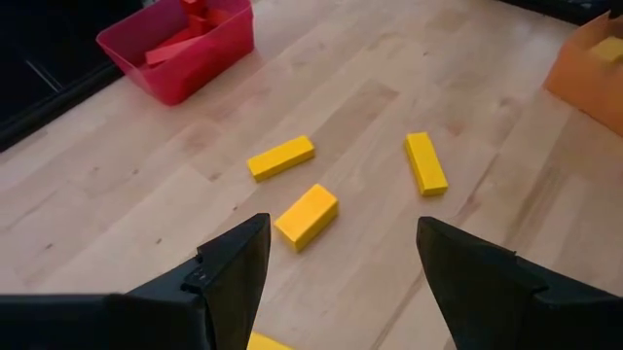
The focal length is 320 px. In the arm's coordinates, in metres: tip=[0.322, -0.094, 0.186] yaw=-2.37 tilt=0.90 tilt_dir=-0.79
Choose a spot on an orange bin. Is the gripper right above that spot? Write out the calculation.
Orange bin: pixel (585, 79)
Where the gripper would land: (329, 316)
Gap right in the picture ≈ 0.301 m
Gap up in the picture ≈ 0.245 m
Picture right, in the arm's axes = (cos(yaw), sin(yaw)) = (cos(-2.37), sin(-2.37)) = (-0.717, -0.697)
Picture up, in the arm's axes = (-sin(yaw), cos(yaw)) = (0.697, -0.717)
Move = gap right · picture right + gap up · picture up = 0.301 · (-0.717, -0.697) + 0.245 · (0.697, -0.717) = (-0.045, -0.385) m
New position = tip + move = (0.322, -0.094) + (-0.045, -0.385) = (0.277, -0.479) m
Distance to move = √((-0.045)² + (-0.385)²) = 0.388 m
Lined up (within 0.02 m)? 0.388 ≥ 0.02, so no
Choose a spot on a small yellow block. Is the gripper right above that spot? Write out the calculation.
Small yellow block: pixel (419, 144)
Where the gripper would land: (329, 316)
Gap right in the picture ≈ 0.104 m
Gap up in the picture ≈ 0.176 m
Picture right, in the arm's axes = (cos(yaw), sin(yaw)) = (cos(-2.37), sin(-2.37)) = (-0.717, -0.697)
Picture up, in the arm's axes = (-sin(yaw), cos(yaw)) = (0.697, -0.717)
Move = gap right · picture right + gap up · picture up = 0.104 · (-0.717, -0.697) + 0.176 · (0.697, -0.717) = (0.048, -0.199) m
New position = tip + move = (0.322, -0.094) + (0.048, -0.199) = (0.370, -0.293) m
Distance to move = √(0.048² + (-0.199)²) = 0.205 m
Lined up (within 0.02 m)? 0.205 ≥ 0.02, so no
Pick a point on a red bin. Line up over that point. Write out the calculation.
Red bin: pixel (171, 81)
Where the gripper would land: (329, 316)
Gap right in the picture ≈ -0.195 m
Gap up in the picture ≈ 0.275 m
Picture right, in the arm's axes = (cos(yaw), sin(yaw)) = (cos(-2.37), sin(-2.37)) = (-0.717, -0.697)
Picture up, in the arm's axes = (-sin(yaw), cos(yaw)) = (0.697, -0.717)
Move = gap right · picture right + gap up · picture up = -0.195 · (-0.717, -0.697) + 0.275 · (0.697, -0.717) = (0.331, -0.061) m
New position = tip + move = (0.322, -0.094) + (0.331, -0.061) = (0.653, -0.155) m
Distance to move = √(0.331² + (-0.061)²) = 0.337 m
Lined up already (within 0.02 m)? 0.337 ≥ 0.02, so no
